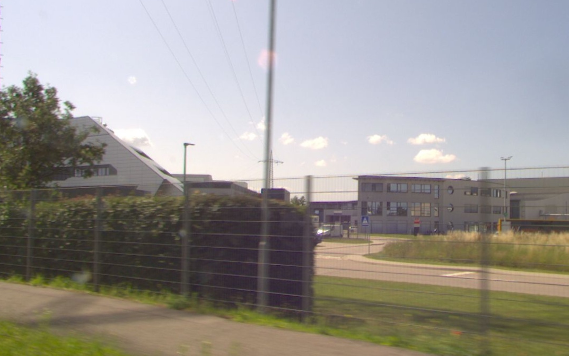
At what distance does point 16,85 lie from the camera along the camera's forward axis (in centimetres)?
1640

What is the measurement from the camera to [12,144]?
590 inches

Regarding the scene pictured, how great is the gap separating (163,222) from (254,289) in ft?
6.89

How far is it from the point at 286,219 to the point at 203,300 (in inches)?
88.4

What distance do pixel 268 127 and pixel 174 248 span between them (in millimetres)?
3161

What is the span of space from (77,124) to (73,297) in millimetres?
7634

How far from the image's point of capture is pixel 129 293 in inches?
378

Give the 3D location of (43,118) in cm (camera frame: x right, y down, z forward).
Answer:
(-665, -158, 1545)

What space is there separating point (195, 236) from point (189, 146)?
1757cm

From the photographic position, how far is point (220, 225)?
9252mm

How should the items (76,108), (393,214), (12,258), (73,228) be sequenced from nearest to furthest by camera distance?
(393,214) → (73,228) → (12,258) → (76,108)

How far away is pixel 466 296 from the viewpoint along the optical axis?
1511cm

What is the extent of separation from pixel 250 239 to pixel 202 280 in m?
1.08

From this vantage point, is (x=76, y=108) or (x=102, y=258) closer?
(x=102, y=258)

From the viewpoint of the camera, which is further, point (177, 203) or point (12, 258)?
point (12, 258)

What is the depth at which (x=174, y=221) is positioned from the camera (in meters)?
9.74

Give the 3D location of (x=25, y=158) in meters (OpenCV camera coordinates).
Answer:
(-6.97, -0.48, 15.10)

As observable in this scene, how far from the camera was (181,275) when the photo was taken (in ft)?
32.1

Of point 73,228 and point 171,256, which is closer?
point 171,256

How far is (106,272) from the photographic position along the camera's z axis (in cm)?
1153

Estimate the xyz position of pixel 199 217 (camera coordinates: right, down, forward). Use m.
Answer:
(-1.49, 0.68, 9.47)

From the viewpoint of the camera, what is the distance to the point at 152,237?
33.6ft

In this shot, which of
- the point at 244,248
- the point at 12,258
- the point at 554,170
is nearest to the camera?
the point at 554,170
